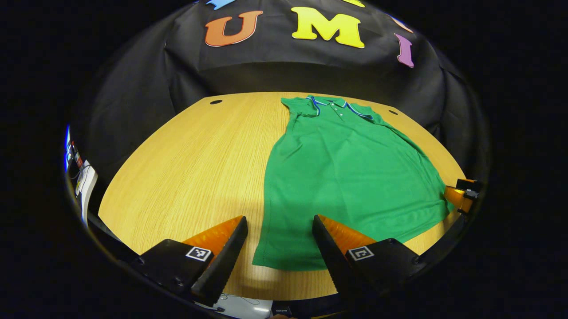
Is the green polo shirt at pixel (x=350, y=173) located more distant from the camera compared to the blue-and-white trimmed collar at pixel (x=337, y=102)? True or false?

False.

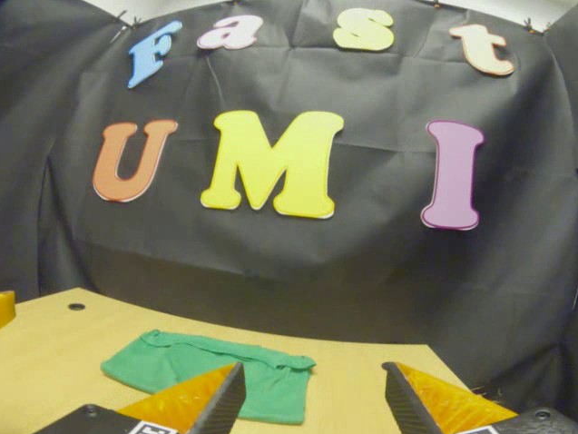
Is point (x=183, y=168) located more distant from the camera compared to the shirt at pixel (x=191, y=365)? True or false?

True.

